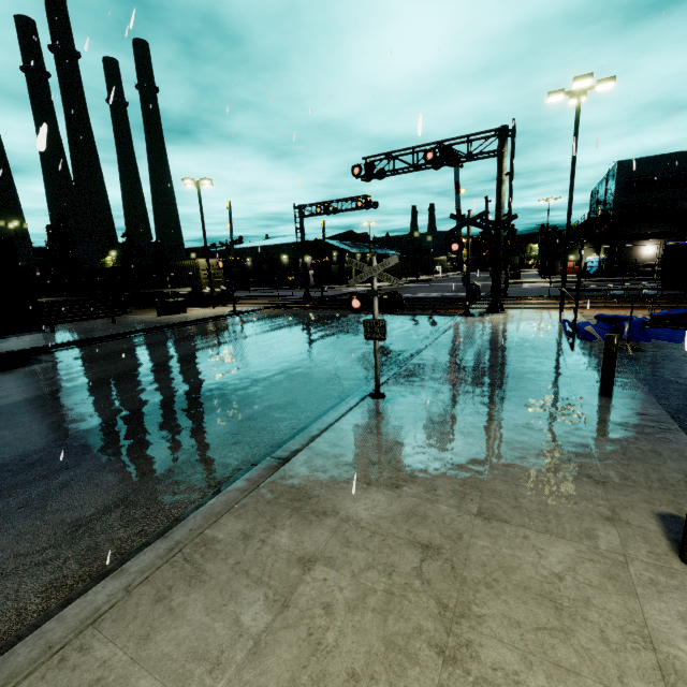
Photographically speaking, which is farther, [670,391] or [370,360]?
[370,360]

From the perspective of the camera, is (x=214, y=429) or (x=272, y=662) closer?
(x=272, y=662)

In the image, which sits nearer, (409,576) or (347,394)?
(409,576)

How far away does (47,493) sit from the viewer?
486 cm

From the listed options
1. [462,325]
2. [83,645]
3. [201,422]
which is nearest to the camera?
[83,645]

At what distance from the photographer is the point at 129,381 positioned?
10.0 metres

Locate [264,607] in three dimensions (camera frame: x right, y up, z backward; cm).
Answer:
(-63, -212, -276)

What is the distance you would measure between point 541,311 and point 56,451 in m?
19.5

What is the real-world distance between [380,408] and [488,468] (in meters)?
2.43

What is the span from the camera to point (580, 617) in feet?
8.38

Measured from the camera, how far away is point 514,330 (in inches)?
525

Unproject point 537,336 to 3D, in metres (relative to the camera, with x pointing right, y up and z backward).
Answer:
(6.78, 0.24, -12.02)

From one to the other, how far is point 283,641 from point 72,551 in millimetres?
2866

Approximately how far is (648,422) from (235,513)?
20.7 ft

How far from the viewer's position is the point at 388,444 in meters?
5.18

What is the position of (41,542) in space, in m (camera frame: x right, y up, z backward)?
(-3.46, -2.28, -3.94)

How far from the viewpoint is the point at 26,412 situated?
8.00 m

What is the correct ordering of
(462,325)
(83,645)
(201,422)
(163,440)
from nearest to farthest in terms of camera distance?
(83,645) < (163,440) < (201,422) < (462,325)

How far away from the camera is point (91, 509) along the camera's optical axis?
4.47m

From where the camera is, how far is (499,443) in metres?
5.05

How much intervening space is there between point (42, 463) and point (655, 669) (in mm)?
7821

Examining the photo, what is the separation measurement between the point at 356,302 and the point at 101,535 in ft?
16.8

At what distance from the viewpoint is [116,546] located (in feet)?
12.5
